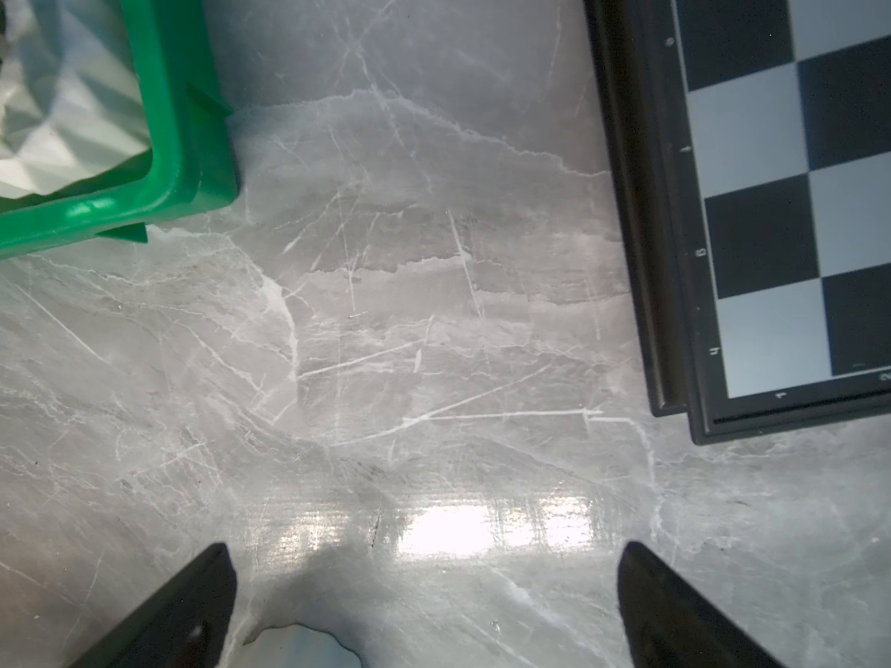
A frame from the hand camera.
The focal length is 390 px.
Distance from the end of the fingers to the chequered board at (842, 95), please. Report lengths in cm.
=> about 19.9 cm
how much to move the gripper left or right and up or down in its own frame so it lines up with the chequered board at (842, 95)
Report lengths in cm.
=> 14.4 cm to the right; 9.9 cm up
